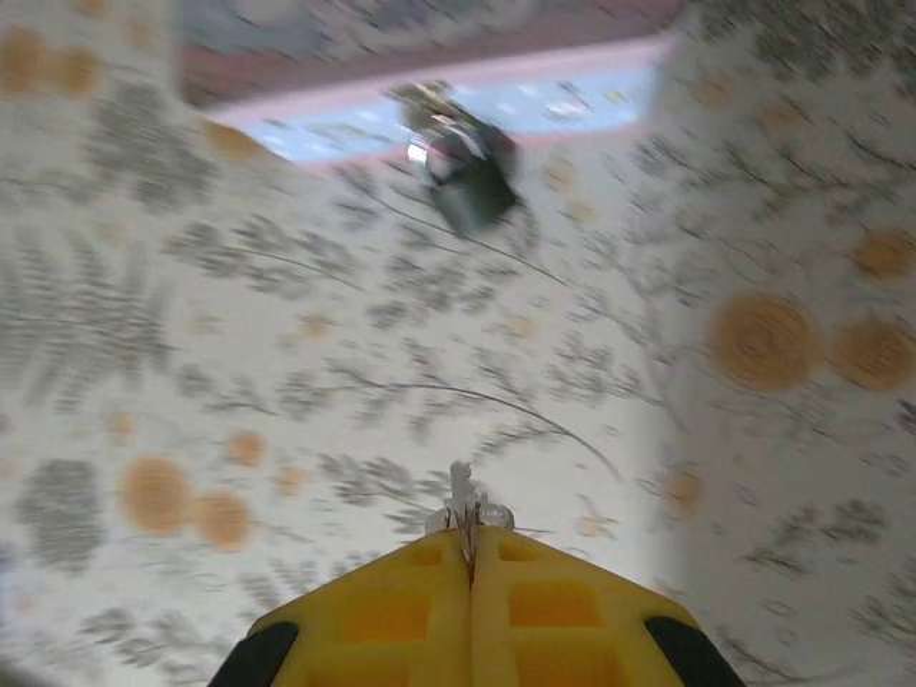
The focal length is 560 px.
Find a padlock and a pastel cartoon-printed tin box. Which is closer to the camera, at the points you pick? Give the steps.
Padlock: pixel (473, 196), depth ~ 22.6 cm
Pastel cartoon-printed tin box: pixel (294, 72), depth ~ 18.8 cm
Compare the depths: 18.8 < 22.6
Closer: pastel cartoon-printed tin box
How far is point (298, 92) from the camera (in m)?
0.187
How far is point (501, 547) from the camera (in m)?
0.083
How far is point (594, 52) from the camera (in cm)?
16.8
